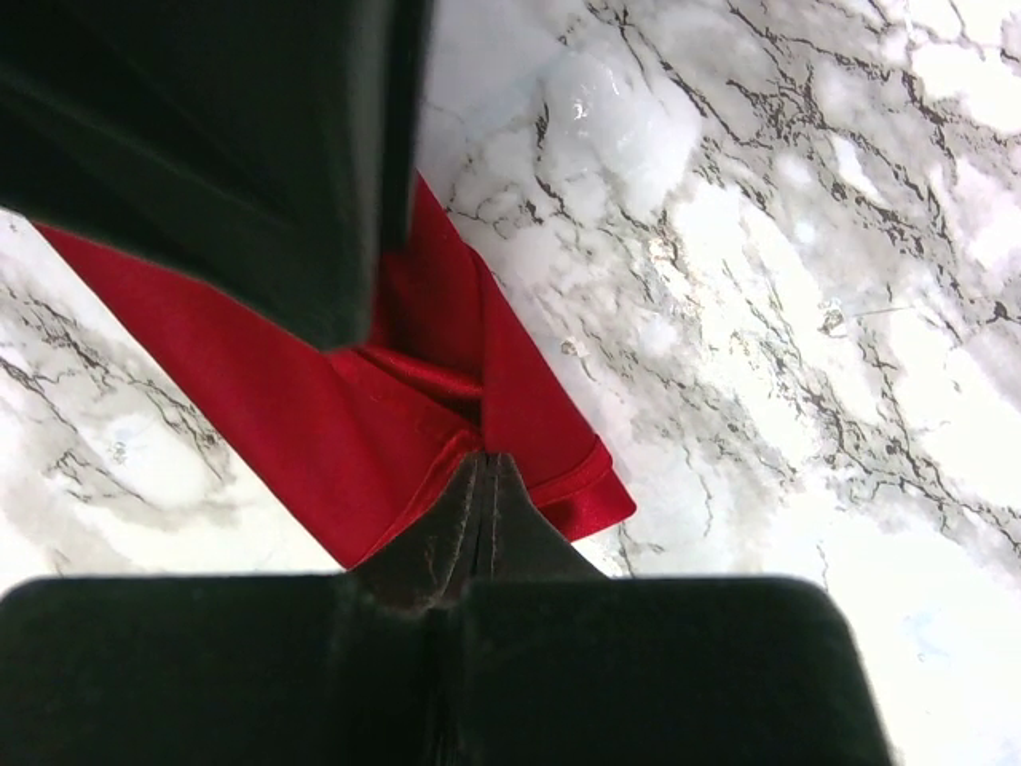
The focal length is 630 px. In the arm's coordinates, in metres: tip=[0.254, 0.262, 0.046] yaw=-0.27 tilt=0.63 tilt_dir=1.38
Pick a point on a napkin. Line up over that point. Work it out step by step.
Napkin: pixel (319, 431)
Where the gripper would land: (499, 429)
Gap right in the picture ≈ -0.046 m
Gap up in the picture ≈ 0.005 m
Picture right, in the arm's axes = (cos(yaw), sin(yaw)) = (cos(-0.27), sin(-0.27)) = (0.964, -0.267)
Picture up, in the arm's axes = (-sin(yaw), cos(yaw)) = (0.267, 0.964)
Move = gap right × picture right + gap up × picture up = -0.046 × (0.964, -0.267) + 0.005 × (0.267, 0.964) = (-0.043, 0.017) m
New position = tip + move = (0.254, 0.262) + (-0.043, 0.017) = (0.211, 0.279) m
Length of the move = √((-0.043)² + 0.017²) = 0.046 m
Lined up before moving (within 0.02 m)? 0.046 ≥ 0.02, so no
